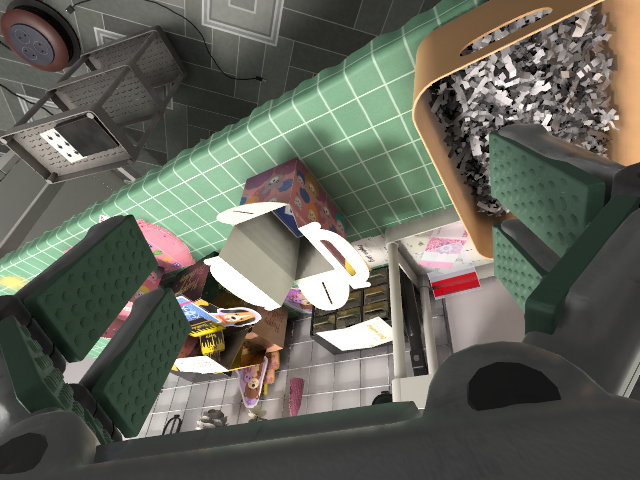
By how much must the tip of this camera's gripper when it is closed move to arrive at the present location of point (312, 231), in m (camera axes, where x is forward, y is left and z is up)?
(0.259, 0.007, 0.010)

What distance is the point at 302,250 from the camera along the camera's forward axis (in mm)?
562

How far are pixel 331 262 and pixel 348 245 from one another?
0.04 m

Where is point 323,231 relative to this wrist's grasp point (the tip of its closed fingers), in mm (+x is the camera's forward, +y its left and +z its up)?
(257, -4, 10)

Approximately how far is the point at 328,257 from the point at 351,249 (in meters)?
0.03

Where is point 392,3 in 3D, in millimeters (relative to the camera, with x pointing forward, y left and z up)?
(972, -184, 601)

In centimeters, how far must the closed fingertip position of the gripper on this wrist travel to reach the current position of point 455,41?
25.3

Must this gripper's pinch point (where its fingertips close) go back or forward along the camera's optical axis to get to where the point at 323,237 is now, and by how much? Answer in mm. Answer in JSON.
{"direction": "forward", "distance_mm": 264}

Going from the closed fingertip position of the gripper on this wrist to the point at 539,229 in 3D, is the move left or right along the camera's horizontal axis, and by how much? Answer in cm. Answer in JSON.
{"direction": "right", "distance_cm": 5.3}

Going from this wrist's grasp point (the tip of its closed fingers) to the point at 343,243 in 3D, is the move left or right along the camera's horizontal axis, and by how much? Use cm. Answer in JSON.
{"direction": "right", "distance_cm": 2.5}

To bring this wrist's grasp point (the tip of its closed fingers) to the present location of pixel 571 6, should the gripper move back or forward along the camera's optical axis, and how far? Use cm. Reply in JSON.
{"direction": "forward", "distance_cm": 11.2}

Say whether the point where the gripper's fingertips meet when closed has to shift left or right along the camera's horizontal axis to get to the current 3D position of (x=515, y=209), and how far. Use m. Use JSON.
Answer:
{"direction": "right", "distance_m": 0.052}

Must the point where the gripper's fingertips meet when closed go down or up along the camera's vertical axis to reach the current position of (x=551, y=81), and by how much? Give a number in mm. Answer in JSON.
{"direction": "up", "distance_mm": 134}

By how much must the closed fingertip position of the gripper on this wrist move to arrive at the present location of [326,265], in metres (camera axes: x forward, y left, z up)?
(0.389, -0.009, -0.033)

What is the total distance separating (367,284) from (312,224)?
12.1 centimetres

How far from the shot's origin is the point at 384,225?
55.1cm

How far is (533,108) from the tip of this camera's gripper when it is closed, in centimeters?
30.5

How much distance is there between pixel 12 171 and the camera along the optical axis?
46.58 inches

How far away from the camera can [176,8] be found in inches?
40.03

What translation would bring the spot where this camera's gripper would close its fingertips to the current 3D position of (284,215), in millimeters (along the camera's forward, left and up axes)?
(388, 48, 35)
